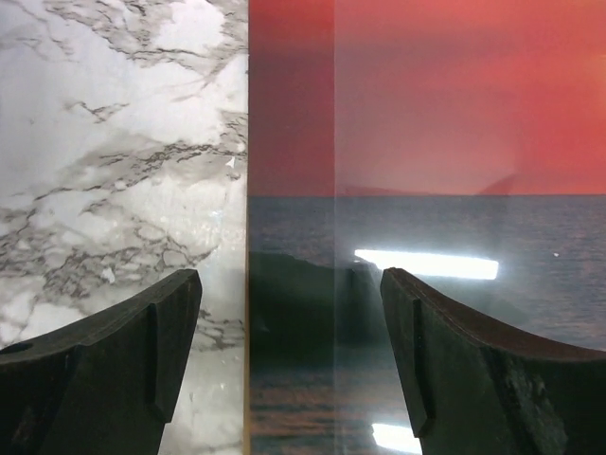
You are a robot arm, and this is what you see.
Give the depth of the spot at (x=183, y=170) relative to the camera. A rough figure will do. Approximately 0.19 m
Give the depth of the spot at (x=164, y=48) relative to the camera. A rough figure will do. Approximately 0.20 m
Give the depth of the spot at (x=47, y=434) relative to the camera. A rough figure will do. Approximately 0.06 m
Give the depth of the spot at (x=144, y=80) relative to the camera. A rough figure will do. Approximately 0.20 m
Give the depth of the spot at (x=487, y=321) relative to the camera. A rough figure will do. Approximately 0.09 m
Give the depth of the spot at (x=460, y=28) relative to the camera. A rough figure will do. Approximately 0.19 m
